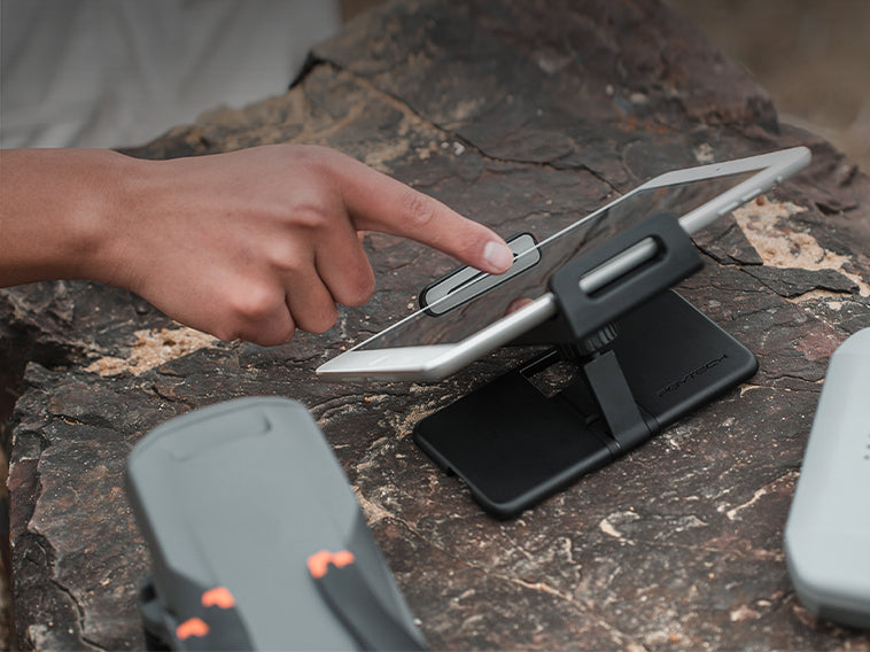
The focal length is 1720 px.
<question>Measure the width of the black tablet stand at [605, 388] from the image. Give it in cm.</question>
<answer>8.7 cm</answer>
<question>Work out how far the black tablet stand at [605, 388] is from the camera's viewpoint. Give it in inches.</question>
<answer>30.8 in</answer>
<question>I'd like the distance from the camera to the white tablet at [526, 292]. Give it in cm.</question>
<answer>77.3 cm</answer>
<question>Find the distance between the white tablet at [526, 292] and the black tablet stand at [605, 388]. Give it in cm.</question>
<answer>5.7 cm</answer>
